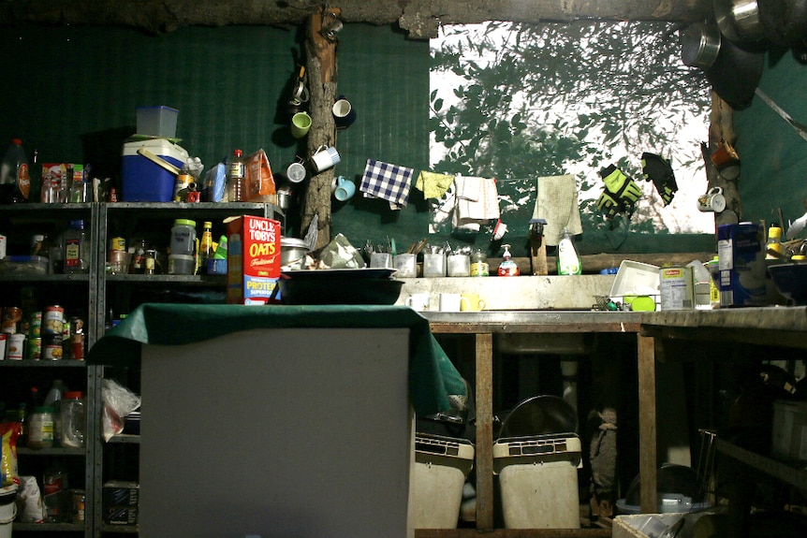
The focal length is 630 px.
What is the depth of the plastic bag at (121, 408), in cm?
364.5
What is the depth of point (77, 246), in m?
3.820
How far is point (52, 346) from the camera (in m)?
3.736
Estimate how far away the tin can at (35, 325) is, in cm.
376.8
